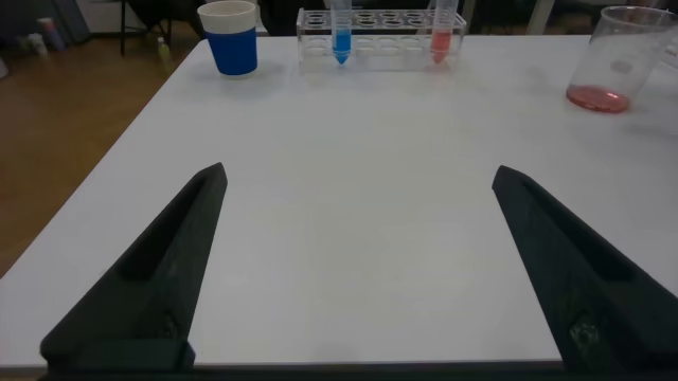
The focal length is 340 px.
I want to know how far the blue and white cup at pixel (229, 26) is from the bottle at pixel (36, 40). 2939 millimetres
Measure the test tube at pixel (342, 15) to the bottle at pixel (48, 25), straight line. 2960 millimetres
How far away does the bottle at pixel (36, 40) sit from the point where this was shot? 2430 millimetres
